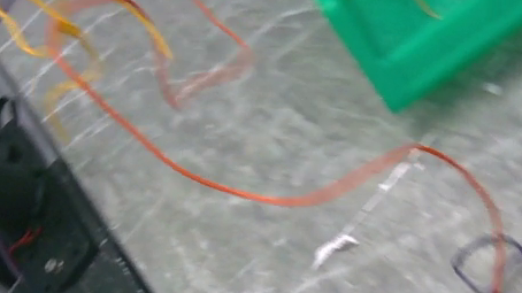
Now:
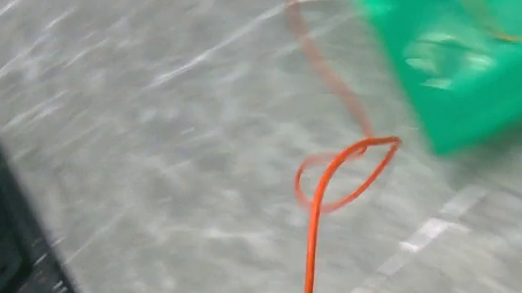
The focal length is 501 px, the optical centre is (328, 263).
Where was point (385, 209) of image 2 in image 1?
[363, 162]
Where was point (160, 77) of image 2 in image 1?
[185, 89]
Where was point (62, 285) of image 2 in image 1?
[121, 260]
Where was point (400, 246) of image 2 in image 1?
[377, 188]
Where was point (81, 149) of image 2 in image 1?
[128, 154]
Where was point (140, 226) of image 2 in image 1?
[178, 205]
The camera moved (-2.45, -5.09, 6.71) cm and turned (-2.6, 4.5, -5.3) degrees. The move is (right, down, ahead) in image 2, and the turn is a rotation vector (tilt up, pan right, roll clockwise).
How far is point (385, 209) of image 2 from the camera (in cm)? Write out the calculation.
In image 1: (363, 162)
Lens distortion: small
With the camera's turn undone = (363, 162) rotated by (2.6, -4.5, 5.3) degrees = (334, 140)
Parallax in y = 140 - 209 = -69 px
Pixels from centre = 140 - 263 = -123 px
Depth = (focal length × move down - pixels from centre × move ahead) / parallax = (501 × (-5.09) - (-123) × 6.71) / (-69) = (-2550.09 - (-825.33)) / (-69) = -1724.76 / (-69) = 25.0 cm
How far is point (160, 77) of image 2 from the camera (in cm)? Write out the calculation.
In image 1: (185, 89)
Lens distortion: small
With the camera's turn undone = (185, 89) rotated by (2.6, -4.5, 5.3) degrees = (157, 43)
Parallax in y = 43 - 77 = -34 px
Pixels from centre = 43 - 263 = -220 px
Depth = (focal length × move down - pixels from centre × move ahead) / parallax = (501 × (-5.09) - (-220) × 6.71) / (-34) = (-2550.09 - (-1476.2)) / (-34) = -1073.89 / (-34) = 31.6 cm
